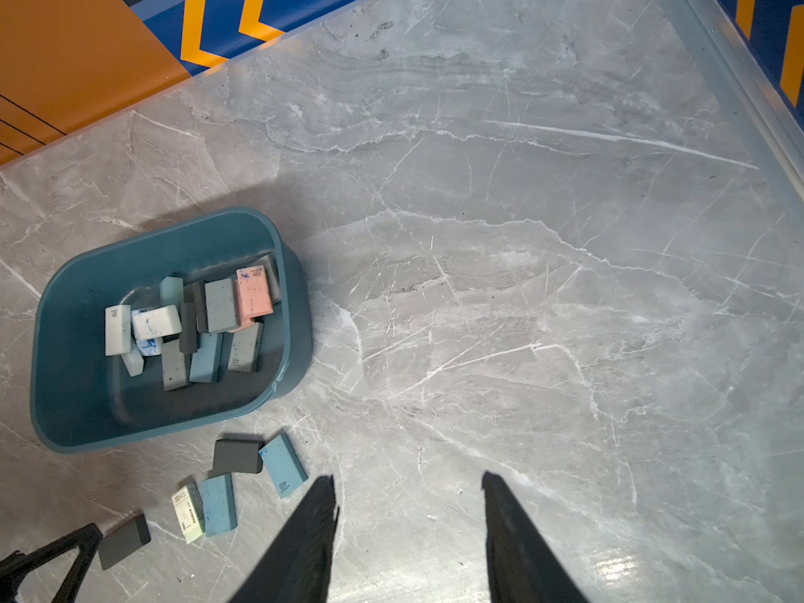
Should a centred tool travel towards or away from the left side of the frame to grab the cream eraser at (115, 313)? towards
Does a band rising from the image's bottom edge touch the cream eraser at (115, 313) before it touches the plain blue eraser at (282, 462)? no
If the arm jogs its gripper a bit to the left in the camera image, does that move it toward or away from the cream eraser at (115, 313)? toward
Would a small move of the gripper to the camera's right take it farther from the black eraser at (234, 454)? yes
